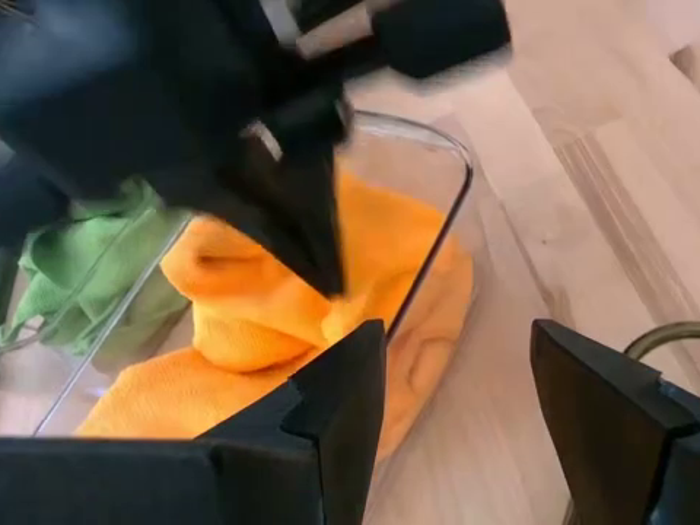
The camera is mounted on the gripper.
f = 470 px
What advance is still needed to bring the fingertips level with the orange towel at (269, 323), in mm? A rough figure will do. Leave out the unit. -> 124
Do we move right or left to line up with the green towel at (118, 231)? -> left
How deep is the green towel at (118, 231) relative to the fingertips, in the gripper's pointing direction, in mm? A rough figure will do. Leave out the unit. -> 231
State the lateral offset of the orange towel at (269, 323) with respect to the gripper tips. (in mm) A rough figure will do. Leave out the unit. Use signs: + is right. -> -87
